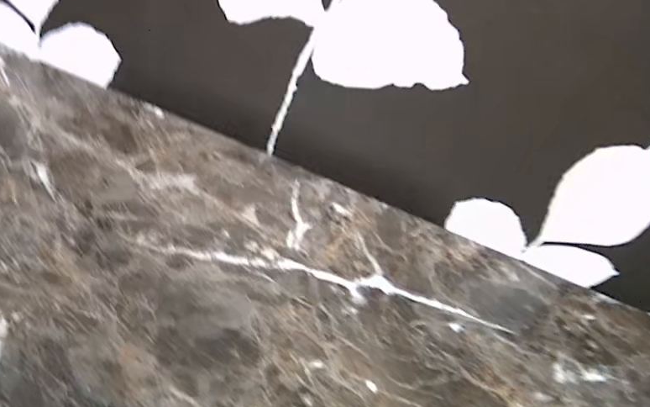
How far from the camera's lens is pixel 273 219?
17.31 inches

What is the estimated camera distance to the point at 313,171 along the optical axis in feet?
1.670

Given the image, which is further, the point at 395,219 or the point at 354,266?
the point at 395,219

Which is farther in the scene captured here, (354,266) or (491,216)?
(491,216)

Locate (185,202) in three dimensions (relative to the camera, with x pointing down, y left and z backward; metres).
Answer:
(-0.002, 0.101, -0.410)

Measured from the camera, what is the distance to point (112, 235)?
36.0 cm

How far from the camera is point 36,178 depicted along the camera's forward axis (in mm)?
363

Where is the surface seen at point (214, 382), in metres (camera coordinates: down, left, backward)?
(0.098, 0.063, -0.324)

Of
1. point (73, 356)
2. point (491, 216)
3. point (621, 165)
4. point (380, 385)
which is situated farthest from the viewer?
point (491, 216)

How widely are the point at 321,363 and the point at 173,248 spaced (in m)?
0.120

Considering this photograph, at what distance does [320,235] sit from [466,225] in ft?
0.475

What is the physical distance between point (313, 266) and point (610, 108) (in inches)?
8.60

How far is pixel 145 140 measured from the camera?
0.435 meters

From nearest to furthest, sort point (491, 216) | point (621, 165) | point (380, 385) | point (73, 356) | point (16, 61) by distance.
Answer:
point (73, 356)
point (380, 385)
point (16, 61)
point (621, 165)
point (491, 216)

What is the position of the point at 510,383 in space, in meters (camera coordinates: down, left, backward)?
(0.117, -0.120, -0.432)

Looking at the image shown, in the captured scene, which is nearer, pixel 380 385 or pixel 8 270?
pixel 8 270

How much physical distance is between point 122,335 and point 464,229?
322 millimetres

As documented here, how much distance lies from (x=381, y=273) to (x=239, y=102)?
0.555 ft

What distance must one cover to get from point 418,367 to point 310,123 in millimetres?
197

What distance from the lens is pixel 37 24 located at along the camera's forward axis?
1.455ft

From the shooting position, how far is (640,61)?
453 millimetres

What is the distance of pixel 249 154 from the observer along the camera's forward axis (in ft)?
1.565

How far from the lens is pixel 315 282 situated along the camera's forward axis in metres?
0.416
